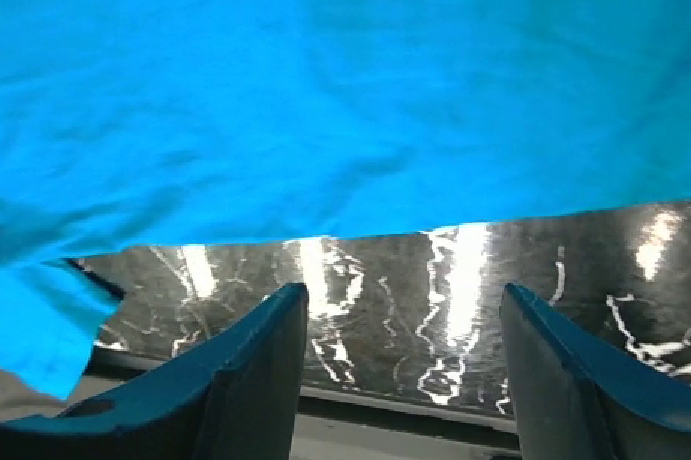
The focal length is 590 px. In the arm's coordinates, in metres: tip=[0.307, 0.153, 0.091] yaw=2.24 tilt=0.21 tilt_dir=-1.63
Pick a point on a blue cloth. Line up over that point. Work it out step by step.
Blue cloth: at (182, 50)
Going straight down, the gripper lands at: (440, 125)
Gap right in the image ≈ -0.092 m
Gap up in the image ≈ 0.023 m
Image right, in the arm's axes = (cos(yaw), sin(yaw)) = (cos(2.24), sin(2.24)) = (-0.620, 0.784)
Image up, in the arm's axes = (-sin(yaw), cos(yaw)) = (-0.784, -0.620)
Move = gap right × image right + gap up × image up = -0.092 × (-0.620, 0.784) + 0.023 × (-0.784, -0.620) = (0.039, -0.086) m
Goal = tip + move = (0.307, 0.153) + (0.039, -0.086) = (0.346, 0.067) m
Length of the move = √(0.039² + (-0.086)²) = 0.094 m
Already lined up (within 0.02 m)? 0.094 ≥ 0.02, so no
